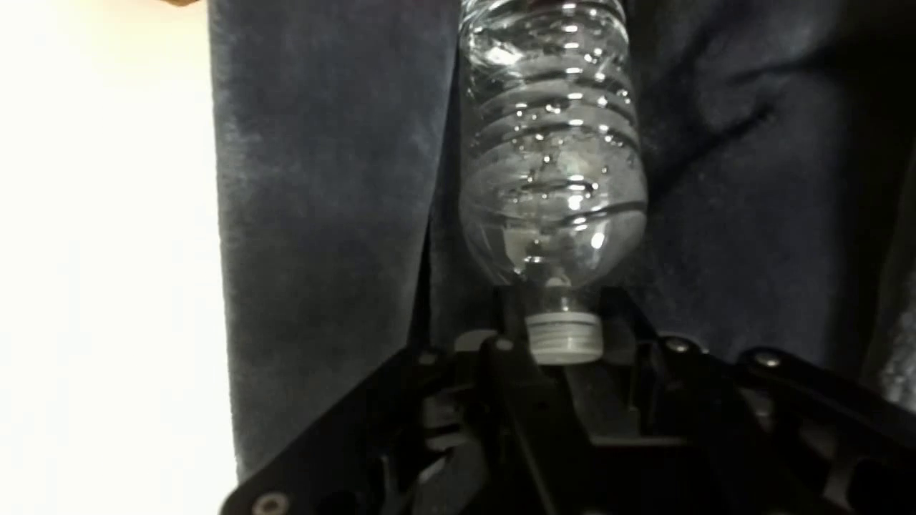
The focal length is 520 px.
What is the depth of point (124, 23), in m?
1.061
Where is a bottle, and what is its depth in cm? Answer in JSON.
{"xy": [583, 204], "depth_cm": 15.4}
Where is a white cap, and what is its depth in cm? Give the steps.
Location: (564, 331)
Opposite edges: (562, 312), (567, 364)
Span in pixels = √((567 − 562)² + (364 − 312)²) = 52 px
Real span ≈ 1.5 cm
Distance from the camera = focal length × real span / span in pixels = 520 × 1.5 / 52 = 15.0 cm
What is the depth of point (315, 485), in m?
0.083
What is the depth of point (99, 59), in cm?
104.6
